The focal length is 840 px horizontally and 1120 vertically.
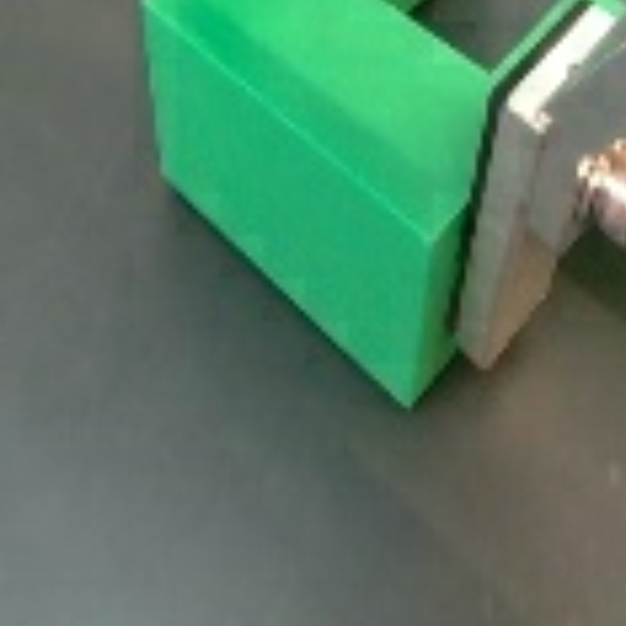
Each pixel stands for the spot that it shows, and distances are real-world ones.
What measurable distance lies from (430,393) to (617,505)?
32 millimetres

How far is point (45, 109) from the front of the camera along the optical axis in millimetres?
174

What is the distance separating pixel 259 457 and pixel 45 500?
0.034 m

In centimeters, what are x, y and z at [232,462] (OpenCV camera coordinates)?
(-1.3, 1.8, 13.3)

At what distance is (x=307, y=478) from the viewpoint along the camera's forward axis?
131mm

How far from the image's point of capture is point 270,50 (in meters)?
0.145

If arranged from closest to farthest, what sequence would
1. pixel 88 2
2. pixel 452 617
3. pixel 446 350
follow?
pixel 452 617 → pixel 446 350 → pixel 88 2

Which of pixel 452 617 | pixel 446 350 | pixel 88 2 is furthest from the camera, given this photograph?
pixel 88 2

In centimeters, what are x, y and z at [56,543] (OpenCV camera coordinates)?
(-3.9, 2.6, 12.5)

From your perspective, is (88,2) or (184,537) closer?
(184,537)

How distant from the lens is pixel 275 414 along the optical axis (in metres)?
0.138

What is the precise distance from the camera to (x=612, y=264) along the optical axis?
0.513 ft

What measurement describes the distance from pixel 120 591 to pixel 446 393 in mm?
58

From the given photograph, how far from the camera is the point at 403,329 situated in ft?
0.452

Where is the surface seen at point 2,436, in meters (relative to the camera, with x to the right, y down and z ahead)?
(-0.050, 0.015, 0.134)

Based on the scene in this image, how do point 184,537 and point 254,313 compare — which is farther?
point 254,313

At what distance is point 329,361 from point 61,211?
5.7 cm

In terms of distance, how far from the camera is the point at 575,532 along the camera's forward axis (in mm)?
128

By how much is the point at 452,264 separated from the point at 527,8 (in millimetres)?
83

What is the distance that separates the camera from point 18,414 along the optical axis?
0.136 m

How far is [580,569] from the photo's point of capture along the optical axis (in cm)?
12.5

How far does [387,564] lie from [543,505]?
1.01 inches

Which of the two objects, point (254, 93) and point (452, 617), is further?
point (254, 93)
